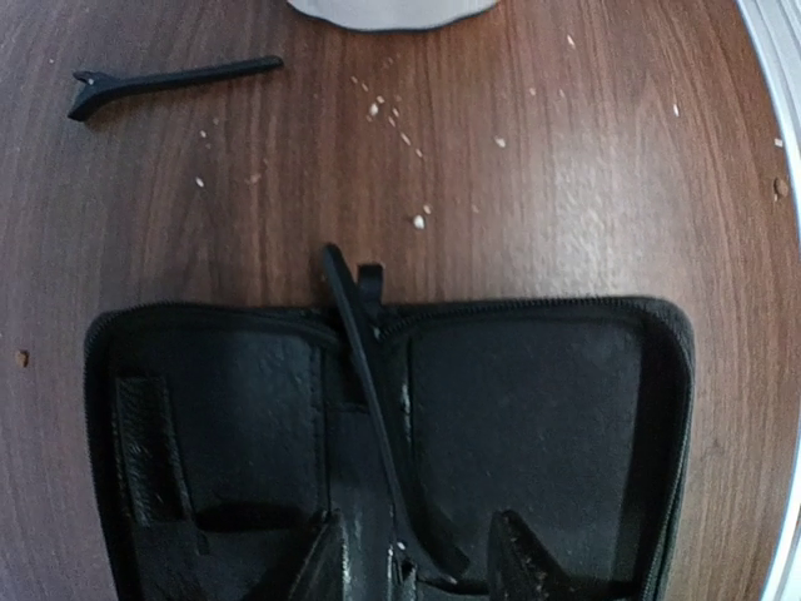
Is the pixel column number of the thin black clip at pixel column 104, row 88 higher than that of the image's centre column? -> no
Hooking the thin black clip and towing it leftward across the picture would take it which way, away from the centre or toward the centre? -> away from the centre
